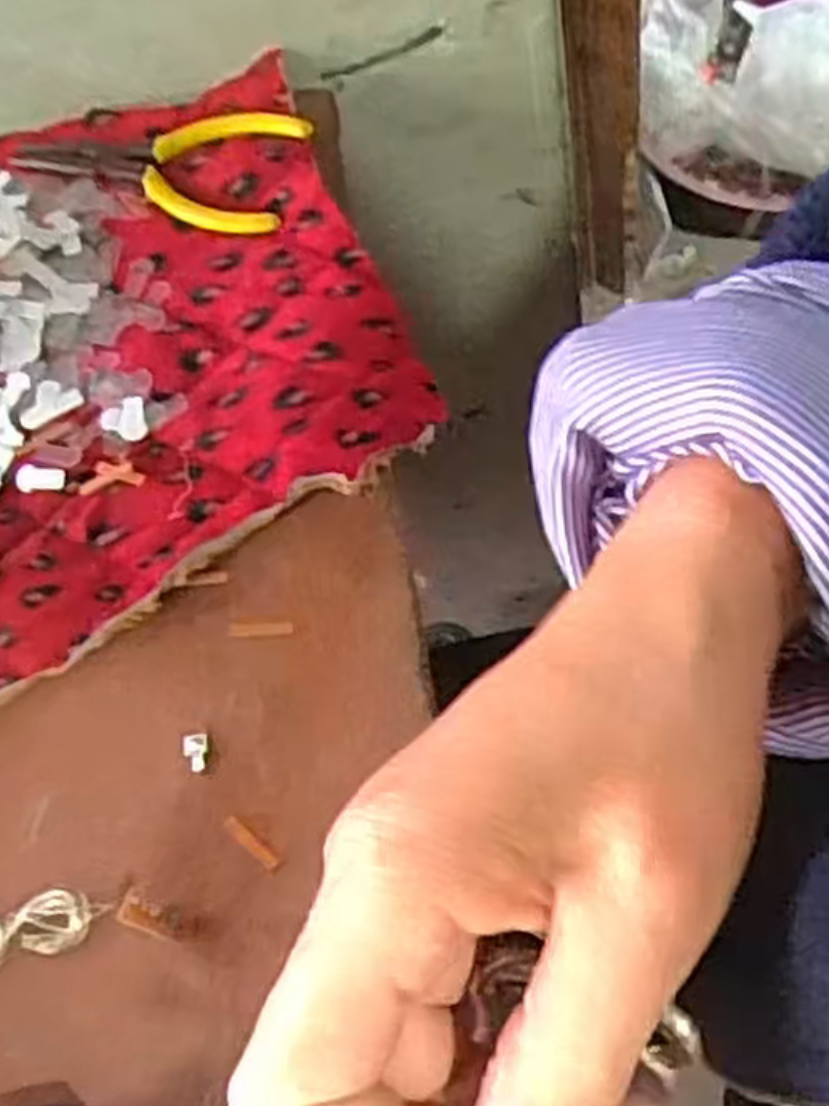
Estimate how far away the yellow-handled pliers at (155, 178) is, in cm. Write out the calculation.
Edges: (45, 144), (309, 142)
Real size parallel to the image plane ~ 10.6 cm
Apparent size = sqrt((309 - 45)**2 + (144 - 142)**2) = 264 px
Focal length ~ 1130 px
Depth = focal length * real size / apparent size = 1130 * 10.6 / 264 = 45.4 cm
